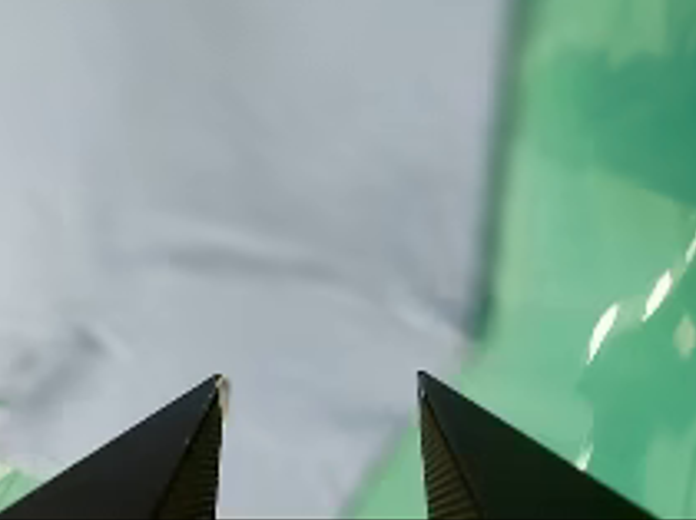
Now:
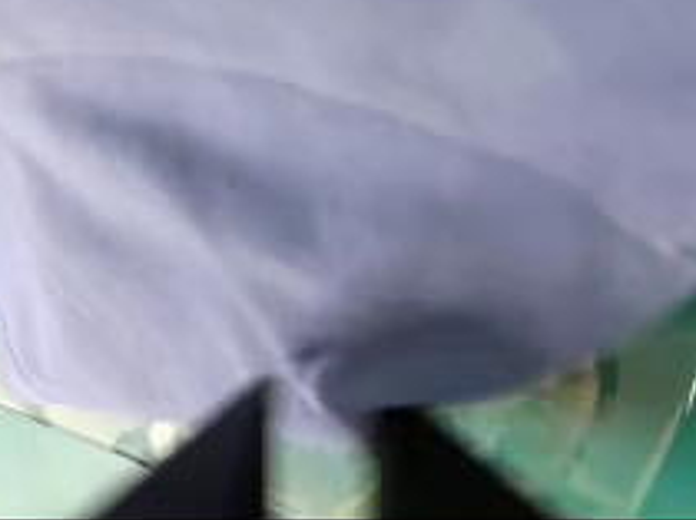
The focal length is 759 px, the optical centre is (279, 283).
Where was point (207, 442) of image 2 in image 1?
on the gripper
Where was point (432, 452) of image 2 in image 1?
on the gripper
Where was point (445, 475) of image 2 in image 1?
on the gripper
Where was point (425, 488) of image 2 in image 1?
on the gripper
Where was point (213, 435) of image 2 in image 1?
on the gripper
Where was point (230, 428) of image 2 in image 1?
on the gripper
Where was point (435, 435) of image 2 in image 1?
on the gripper
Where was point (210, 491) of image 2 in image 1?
on the gripper
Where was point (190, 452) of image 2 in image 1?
on the gripper
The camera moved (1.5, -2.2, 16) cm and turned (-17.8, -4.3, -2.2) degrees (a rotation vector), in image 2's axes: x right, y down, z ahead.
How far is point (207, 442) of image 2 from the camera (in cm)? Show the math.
Same point in image 1: it moves with the camera, so can't triangulate
Depth by eye ≈ 12.9 cm
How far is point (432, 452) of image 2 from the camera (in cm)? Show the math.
Same point in image 1: it moves with the camera, so can't triangulate
Depth by eye ≈ 12.4 cm
